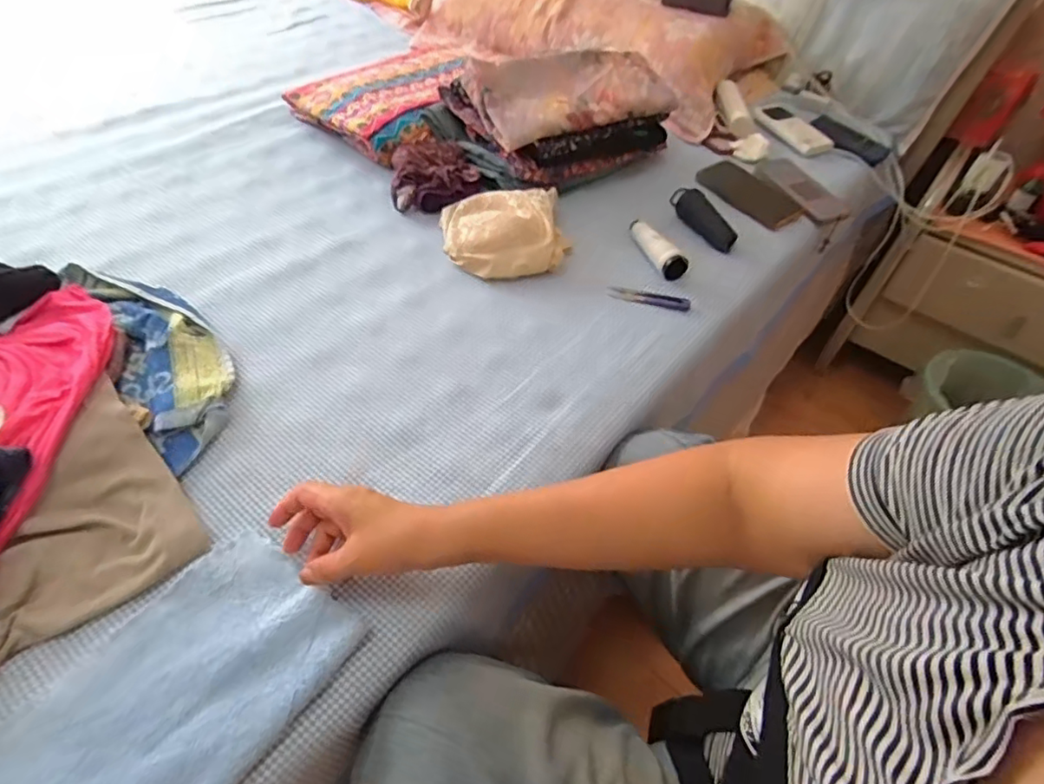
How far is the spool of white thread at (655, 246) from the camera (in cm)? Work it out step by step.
Edges: (632, 221), (683, 275)
True span ≈ 10.3 cm
Span in the image = √((683 − 632)² + (275 − 221)²) = 74 px
Focal length ≈ 560 px
Distance = focal length × true span / span in the image = 560 × 10.3 / 74 = 77.9 cm
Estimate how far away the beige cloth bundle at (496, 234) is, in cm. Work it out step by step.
Edges: (442, 245), (569, 245)
True span ≈ 17.1 cm
Span in the image = 569 − 442 = 127 px
Distance = focal length × true span / span in the image = 560 × 17.1 / 127 = 75.4 cm
